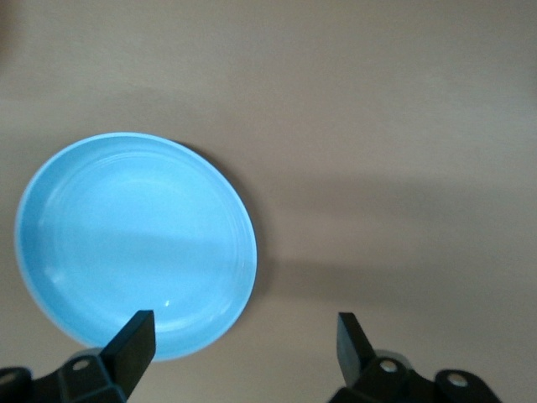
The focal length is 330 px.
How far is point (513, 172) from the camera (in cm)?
26.8
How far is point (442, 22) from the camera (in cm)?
24.5
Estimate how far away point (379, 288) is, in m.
0.293
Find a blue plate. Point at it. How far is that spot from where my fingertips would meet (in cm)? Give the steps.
Where the fingertips would meet: at (249, 321), depth ≈ 16.4 cm
Blue plate: at (133, 244), depth ≈ 28.4 cm
Forward = object depth - fingertip depth = 28.4 - 16.4 = 12.0 cm
Right of the fingertips ≈ -10.9 cm
Down from the fingertips ≈ -2.3 cm
Straight-line distance = √(forward² + right² + down²) = √(12.0² + (-10.9)² + (-2.3)²) = 16.4 cm
